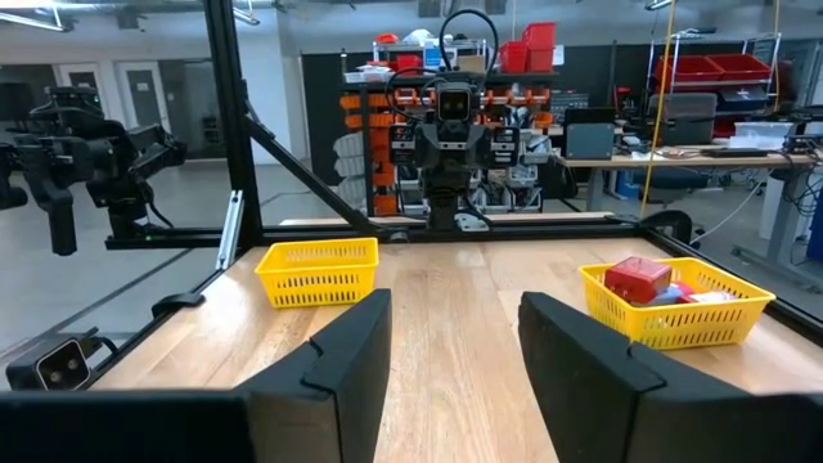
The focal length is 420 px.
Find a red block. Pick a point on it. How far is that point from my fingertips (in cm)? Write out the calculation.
Where the fingertips would meet: pixel (454, 304), depth: about 10.9 cm
Red block: pixel (638, 278), depth: about 41.5 cm
Ahead = object depth - fingertip depth = 41.5 - 10.9 = 30.6 cm
Right of the fingertips: about 21.5 cm
Down from the fingertips: about 2.6 cm
Total distance = sqrt(ahead^2 + right^2 + down^2) = sqrt(30.6^2 + 21.5^2 + 2.6^2) = 37.5 cm
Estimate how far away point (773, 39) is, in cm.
436.4
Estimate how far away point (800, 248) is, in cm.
269.6
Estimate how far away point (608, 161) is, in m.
2.158
